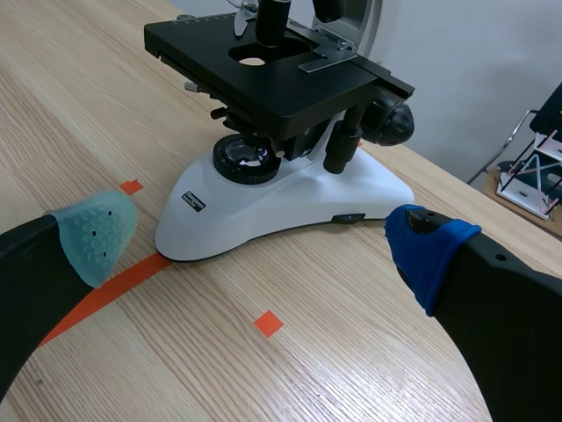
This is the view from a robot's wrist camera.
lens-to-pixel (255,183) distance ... 32.0 cm
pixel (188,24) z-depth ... 26.2 cm
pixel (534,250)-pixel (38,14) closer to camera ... pixel (534,250)
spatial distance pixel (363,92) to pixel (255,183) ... 12.4 cm
